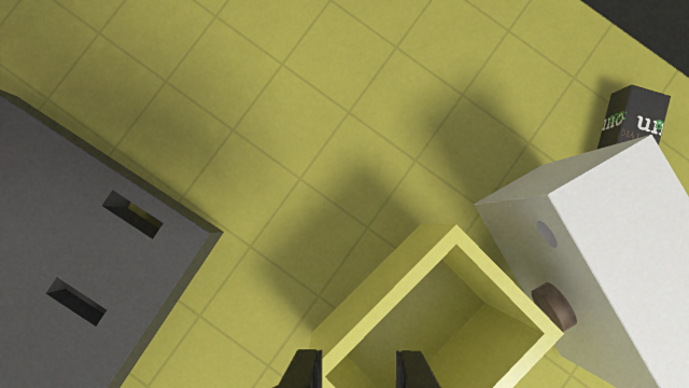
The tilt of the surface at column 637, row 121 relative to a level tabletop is 0°.
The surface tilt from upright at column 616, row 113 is 0°.
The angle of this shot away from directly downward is 4°.
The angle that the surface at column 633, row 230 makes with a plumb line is 90°.
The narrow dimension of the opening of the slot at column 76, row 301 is 1cm.
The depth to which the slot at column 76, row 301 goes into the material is 2cm.
